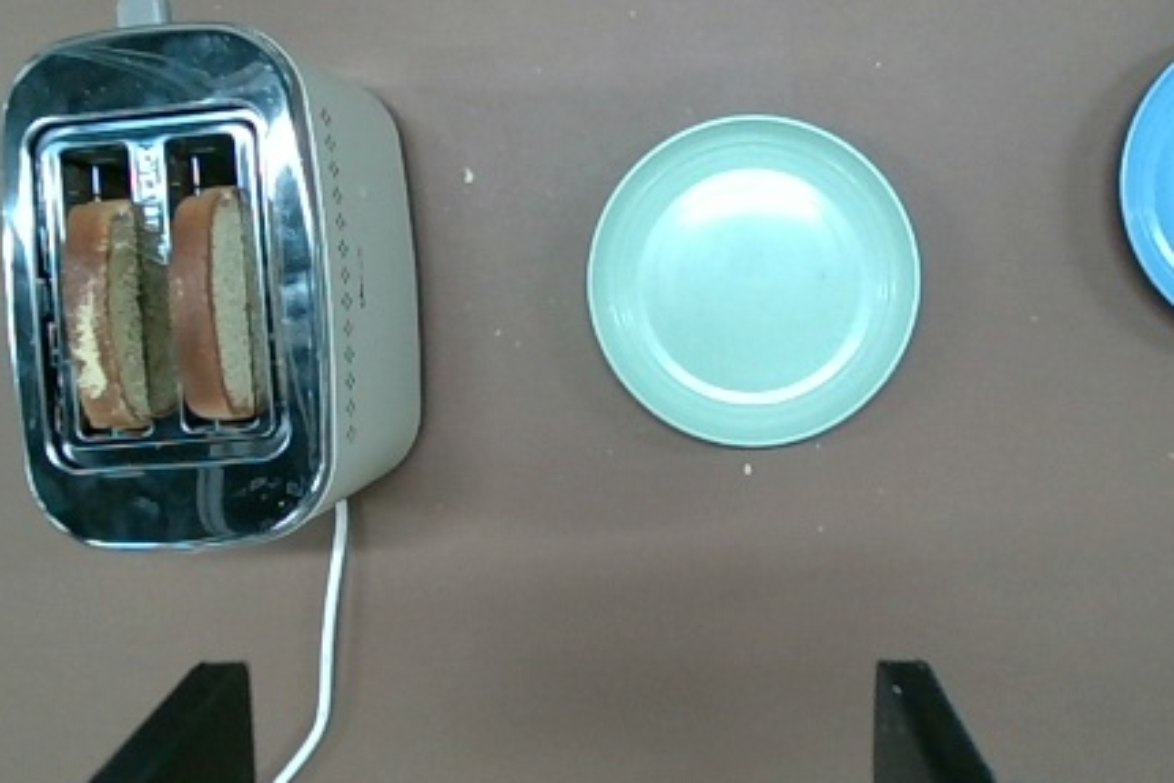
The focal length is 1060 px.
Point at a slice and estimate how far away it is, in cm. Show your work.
Location: (208, 230)
Edge pixels: (207, 193), (218, 419)
Apparent span = √((218 - 207)² + (419 - 193)²) = 226 px
Real span ≈ 10.0 cm
Depth = focal length · real span / apparent span = 1060 · 10.0 / 226 = 46.9 cm
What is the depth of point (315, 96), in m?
0.519
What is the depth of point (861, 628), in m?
0.655
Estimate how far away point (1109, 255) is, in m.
0.643
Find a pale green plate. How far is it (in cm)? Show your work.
Location: (754, 271)
Edge pixels: (588, 282), (918, 282)
Apparent span = 918 - 588 = 330 px
Real span ≈ 19.8 cm
Depth = focal length · real span / apparent span = 1060 · 19.8 / 330 = 63.6 cm
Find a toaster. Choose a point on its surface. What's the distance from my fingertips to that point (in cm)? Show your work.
Where the fingertips would meet: pixel (568, 684), depth ≈ 16.4 cm
Toaster: pixel (154, 110), depth ≈ 49.1 cm
Forward = object depth - fingertip depth = 49.1 - 16.4 = 32.7 cm
Right of the fingertips ≈ -21.4 cm
Down from the fingertips ≈ -14.4 cm
Straight-line distance = √(forward² + right² + down²) = √(32.7² + (-21.4)² + (-14.4)²) = 41.6 cm
